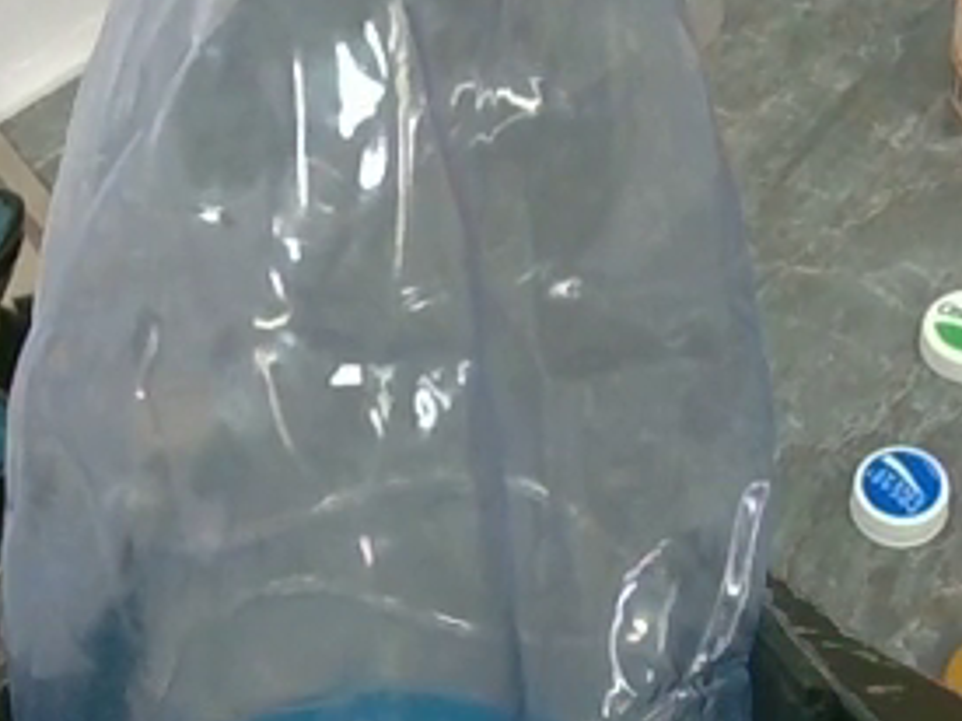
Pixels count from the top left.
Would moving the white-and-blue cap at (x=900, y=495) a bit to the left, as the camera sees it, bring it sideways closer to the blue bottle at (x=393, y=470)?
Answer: yes
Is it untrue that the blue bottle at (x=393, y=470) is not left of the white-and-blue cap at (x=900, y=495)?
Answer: yes
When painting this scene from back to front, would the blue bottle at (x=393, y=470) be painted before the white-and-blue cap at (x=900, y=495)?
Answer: no
